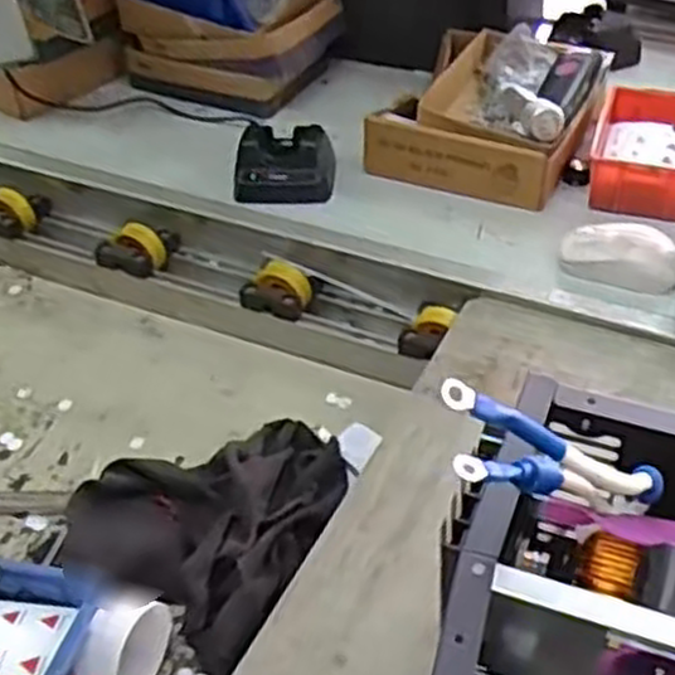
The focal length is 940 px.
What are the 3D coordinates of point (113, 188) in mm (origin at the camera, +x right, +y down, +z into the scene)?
(-217, -146, 939)

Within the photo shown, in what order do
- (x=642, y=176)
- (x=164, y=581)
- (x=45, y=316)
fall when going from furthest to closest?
(x=45, y=316) > (x=642, y=176) > (x=164, y=581)

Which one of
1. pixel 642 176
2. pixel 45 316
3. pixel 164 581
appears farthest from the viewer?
pixel 45 316

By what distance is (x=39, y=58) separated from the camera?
0.90 m

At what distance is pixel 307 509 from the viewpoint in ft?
2.10

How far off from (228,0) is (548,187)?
0.35 meters

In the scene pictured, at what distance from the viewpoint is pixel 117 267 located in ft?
2.77

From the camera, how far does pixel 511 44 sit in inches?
36.42

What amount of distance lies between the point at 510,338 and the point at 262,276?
0.23m

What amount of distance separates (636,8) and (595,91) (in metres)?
0.35

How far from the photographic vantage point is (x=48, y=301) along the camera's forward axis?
2.873 feet

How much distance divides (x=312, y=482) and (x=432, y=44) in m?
0.54

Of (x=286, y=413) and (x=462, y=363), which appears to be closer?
(x=462, y=363)

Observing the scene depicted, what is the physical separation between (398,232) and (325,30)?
283 millimetres

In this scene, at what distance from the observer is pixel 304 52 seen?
93.9 cm

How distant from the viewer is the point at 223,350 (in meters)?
0.80

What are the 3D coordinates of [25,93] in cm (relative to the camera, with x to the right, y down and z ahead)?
(-30.1, -23.7, 93.7)

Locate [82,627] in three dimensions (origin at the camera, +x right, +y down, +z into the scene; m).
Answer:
(-0.149, 0.170, 0.575)

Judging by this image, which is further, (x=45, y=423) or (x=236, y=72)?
(x=236, y=72)

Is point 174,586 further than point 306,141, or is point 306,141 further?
point 306,141

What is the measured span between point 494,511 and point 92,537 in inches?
13.78

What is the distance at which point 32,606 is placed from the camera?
1.978 feet

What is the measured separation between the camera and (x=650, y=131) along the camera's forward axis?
829 millimetres
